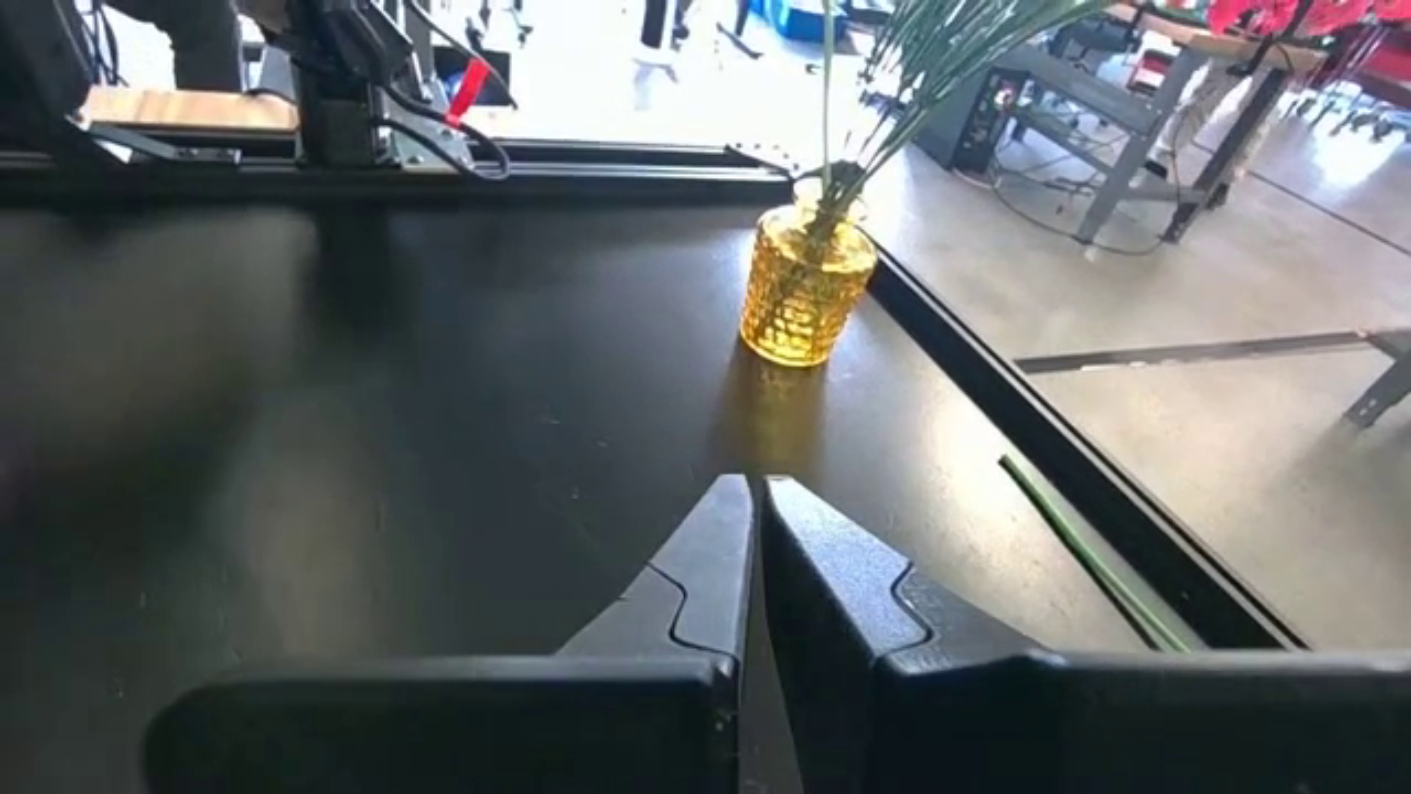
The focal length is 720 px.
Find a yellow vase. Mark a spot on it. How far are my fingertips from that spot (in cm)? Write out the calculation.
Where the fingertips would meet: at (768, 514), depth ≈ 10.9 cm
Yellow vase: at (810, 274), depth ≈ 40.7 cm
Ahead = object depth - fingertip depth = 40.7 - 10.9 = 29.8 cm
Right of the fingertips ≈ 5.3 cm
Down from the fingertips ≈ -8.6 cm
Distance = √(ahead² + right² + down²) = √(29.8² + 5.3² + (-8.6)²) = 31.5 cm
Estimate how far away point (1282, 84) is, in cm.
273.6
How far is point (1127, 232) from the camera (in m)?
3.132
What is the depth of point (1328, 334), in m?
2.703
